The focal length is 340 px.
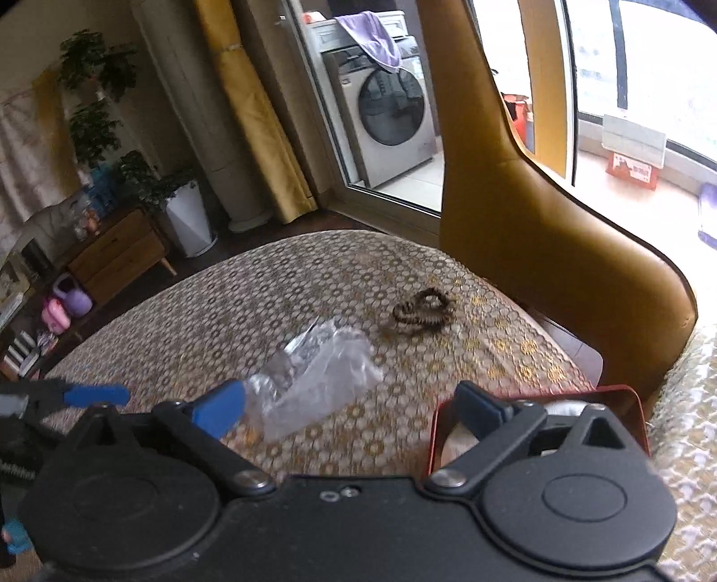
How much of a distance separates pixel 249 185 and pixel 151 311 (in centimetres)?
118.1

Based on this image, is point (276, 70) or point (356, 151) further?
point (356, 151)

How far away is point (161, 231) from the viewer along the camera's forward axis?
5.067ft

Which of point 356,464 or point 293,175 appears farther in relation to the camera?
point 293,175

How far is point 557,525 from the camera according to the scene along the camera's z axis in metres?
0.040

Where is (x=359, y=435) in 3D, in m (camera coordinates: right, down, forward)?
(0.007, 0.126, 0.307)

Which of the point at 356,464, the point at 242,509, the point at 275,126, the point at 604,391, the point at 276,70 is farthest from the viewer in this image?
the point at 275,126

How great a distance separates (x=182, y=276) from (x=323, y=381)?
5.053ft

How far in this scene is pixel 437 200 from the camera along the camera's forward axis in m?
1.562

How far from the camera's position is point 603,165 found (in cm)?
145.4

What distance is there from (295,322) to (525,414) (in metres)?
0.377

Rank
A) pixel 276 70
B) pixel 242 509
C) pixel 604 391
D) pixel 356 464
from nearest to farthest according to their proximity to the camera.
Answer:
1. pixel 242 509
2. pixel 604 391
3. pixel 356 464
4. pixel 276 70

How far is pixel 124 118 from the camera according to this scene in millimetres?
1175

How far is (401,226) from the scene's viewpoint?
132.3 centimetres

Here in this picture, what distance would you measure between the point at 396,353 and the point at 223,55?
1442mm

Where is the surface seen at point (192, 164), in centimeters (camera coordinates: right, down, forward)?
(-85.8, -74.7, 152.2)

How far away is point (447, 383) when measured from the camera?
1.046 ft

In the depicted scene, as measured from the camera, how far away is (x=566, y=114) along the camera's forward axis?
0.540 meters

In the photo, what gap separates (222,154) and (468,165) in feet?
4.182

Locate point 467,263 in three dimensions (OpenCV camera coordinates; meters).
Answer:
(0.266, -0.097, 0.739)

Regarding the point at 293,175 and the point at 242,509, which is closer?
the point at 242,509

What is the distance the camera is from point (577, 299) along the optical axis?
50.3cm

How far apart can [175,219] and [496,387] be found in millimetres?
1665
